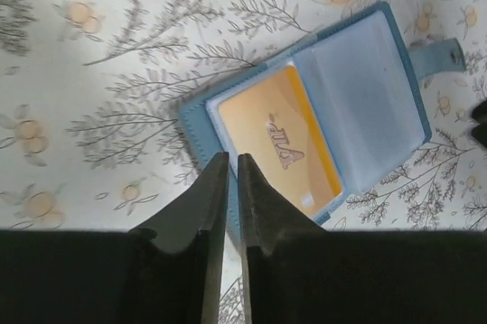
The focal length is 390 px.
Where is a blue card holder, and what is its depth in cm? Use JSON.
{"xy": [360, 73], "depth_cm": 24.6}
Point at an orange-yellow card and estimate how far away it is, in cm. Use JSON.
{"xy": [267, 114], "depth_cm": 21.2}
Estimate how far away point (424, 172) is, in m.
0.278
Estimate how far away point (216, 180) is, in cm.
11.0
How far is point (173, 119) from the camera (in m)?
0.208
